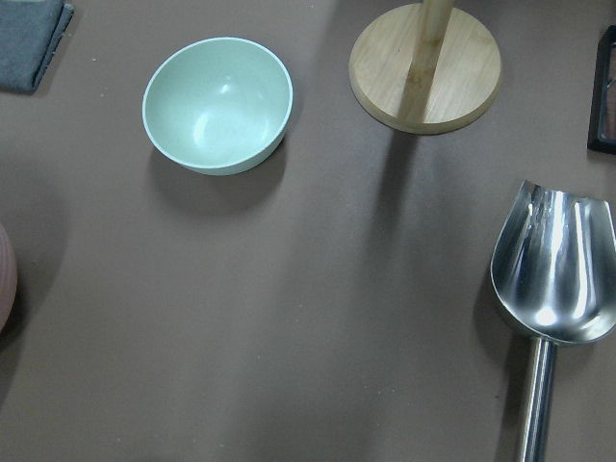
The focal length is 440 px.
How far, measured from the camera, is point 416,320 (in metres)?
0.372

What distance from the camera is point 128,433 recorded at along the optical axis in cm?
36.1

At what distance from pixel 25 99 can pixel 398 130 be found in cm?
39.8

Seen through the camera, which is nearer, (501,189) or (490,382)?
(490,382)

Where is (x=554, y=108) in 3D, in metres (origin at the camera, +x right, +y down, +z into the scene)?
(0.235, -0.116, 0.425)

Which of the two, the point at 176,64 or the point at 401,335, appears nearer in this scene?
the point at 401,335

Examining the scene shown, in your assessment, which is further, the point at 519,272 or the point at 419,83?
the point at 419,83

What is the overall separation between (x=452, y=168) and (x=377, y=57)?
137 millimetres

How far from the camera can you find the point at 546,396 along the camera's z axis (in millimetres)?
302

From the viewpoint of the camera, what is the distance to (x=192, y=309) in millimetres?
390

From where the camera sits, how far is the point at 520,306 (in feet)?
1.125

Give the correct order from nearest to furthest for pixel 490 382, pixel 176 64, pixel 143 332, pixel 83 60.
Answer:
pixel 490 382 < pixel 143 332 < pixel 176 64 < pixel 83 60

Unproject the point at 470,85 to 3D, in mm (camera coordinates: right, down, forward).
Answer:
(154, -139, 427)

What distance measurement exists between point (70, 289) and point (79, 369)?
0.237 ft

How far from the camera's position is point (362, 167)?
0.421 meters

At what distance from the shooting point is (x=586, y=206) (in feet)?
1.224

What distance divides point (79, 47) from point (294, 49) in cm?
24.2

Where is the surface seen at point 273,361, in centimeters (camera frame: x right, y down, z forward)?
(-2.9, 11.0, 37.0)

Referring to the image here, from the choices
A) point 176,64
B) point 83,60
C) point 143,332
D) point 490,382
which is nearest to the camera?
point 490,382

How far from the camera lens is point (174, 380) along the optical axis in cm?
37.1

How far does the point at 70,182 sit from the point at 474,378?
0.412 metres

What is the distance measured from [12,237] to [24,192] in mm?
46

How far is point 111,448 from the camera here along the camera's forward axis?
0.358 m
